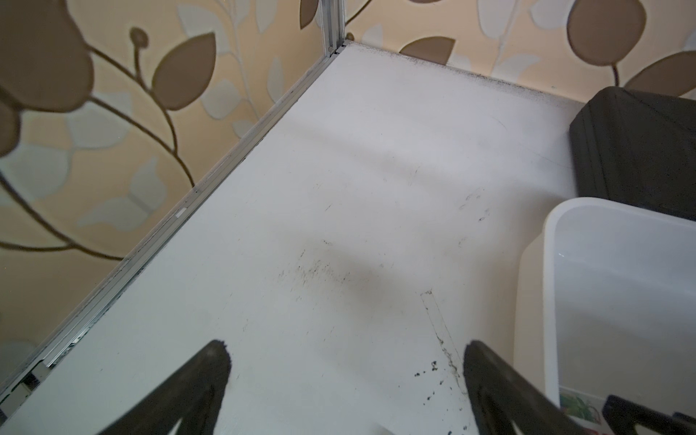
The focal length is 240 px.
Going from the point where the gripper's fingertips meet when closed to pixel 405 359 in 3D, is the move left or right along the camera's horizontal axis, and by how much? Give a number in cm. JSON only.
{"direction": "right", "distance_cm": 5.2}

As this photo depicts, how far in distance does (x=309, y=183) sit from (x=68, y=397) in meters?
0.292

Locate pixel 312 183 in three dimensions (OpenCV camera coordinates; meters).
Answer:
(-0.046, -0.041, 0.320)

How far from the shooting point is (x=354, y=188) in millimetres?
314

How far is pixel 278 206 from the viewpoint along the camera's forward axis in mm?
304

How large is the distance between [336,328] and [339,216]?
0.117 meters

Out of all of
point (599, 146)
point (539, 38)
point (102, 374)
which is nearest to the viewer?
point (102, 374)

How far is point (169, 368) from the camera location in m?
0.221

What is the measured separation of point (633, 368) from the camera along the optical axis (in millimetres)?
207

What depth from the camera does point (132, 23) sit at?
0.787 ft

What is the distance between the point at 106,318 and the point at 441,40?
23.83 inches

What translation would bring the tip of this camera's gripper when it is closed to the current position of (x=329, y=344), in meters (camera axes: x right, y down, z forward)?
(-0.017, 0.062, 0.132)

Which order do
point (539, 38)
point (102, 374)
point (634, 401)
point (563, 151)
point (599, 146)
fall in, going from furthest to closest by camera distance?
point (539, 38), point (563, 151), point (599, 146), point (102, 374), point (634, 401)

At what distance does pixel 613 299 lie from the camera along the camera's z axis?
23.5 cm

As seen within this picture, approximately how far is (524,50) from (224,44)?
0.463 metres

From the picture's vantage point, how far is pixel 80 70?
0.221m

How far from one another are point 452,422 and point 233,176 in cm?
34.5

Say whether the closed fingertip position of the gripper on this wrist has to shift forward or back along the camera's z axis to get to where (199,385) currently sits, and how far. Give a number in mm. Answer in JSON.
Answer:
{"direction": "back", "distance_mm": 18}

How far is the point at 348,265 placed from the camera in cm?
26.4

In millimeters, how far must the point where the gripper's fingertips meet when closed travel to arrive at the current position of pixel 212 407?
50

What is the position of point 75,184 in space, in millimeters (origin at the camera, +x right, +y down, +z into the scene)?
(-278, -31, 248)

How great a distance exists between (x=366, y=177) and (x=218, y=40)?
26.0 cm

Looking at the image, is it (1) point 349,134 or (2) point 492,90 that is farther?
(2) point 492,90

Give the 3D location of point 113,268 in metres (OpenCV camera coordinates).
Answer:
(-0.300, 0.062, 0.310)

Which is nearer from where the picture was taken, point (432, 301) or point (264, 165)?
point (432, 301)

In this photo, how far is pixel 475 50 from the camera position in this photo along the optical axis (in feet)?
1.400

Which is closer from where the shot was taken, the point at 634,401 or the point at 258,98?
the point at 634,401
